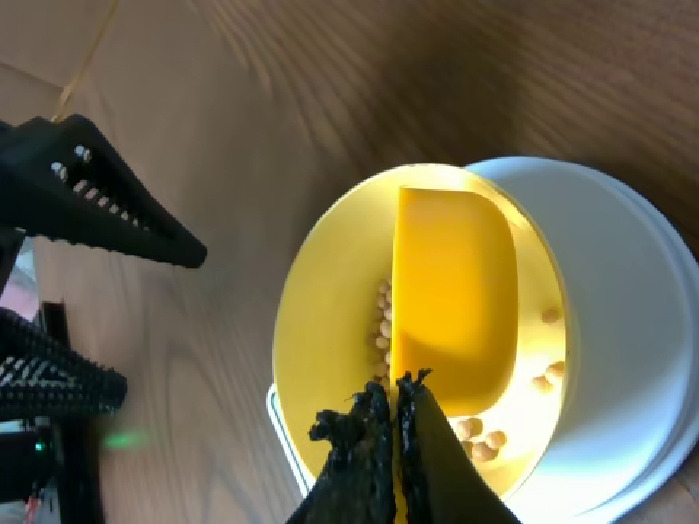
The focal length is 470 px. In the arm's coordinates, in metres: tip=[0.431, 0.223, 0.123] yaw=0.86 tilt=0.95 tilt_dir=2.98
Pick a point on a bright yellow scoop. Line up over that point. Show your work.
Bright yellow scoop: at (453, 277)
Spot straight below the gripper: (521, 431)
Error right in the picture ≈ 0.009 m (measured parallel to the ground, though from here the point appears left of the landing spot)
Error up in the picture ≈ 0.035 m
Picture right, in the arm's axes = (cos(yaw), sin(yaw)) = (cos(0.86), sin(0.86)) = (0.652, 0.758)
Picture up, in the arm's axes = (-sin(yaw), cos(yaw)) = (-0.758, 0.652)
Move = error right × picture right + error up × picture up = 0.009 × (0.652, 0.758) + 0.035 × (-0.758, 0.652) = (-0.021, 0.030) m
Goal = tip + move = (0.431, 0.223) + (-0.021, 0.030) = (0.410, 0.253) m
Length of the move = √((-0.021)² + 0.030²) = 0.037 m
Already lined up (within 0.02 m)? 0.037 ≥ 0.02, so no
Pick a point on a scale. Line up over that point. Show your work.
Scale: at (644, 326)
Spot straight below the gripper: (521, 431)
Error right in the picture ≈ 0.040 m
Error up in the picture ≈ 0.032 m
Picture right, in the arm's axes = (cos(yaw), sin(yaw)) = (cos(0.86), sin(0.86)) = (0.652, 0.758)
Picture up, in the arm's axes = (-sin(yaw), cos(yaw)) = (-0.758, 0.652)
Move = error right × picture right + error up × picture up = 0.040 × (0.652, 0.758) + 0.032 × (-0.758, 0.652) = (0.002, 0.051) m
Goal = tip + move = (0.431, 0.223) + (0.002, 0.051) = (0.433, 0.274) m
Length of the move = √(0.002² + 0.051²) = 0.051 m
Already lined up (within 0.02 m)? 0.051 ≥ 0.02, so no
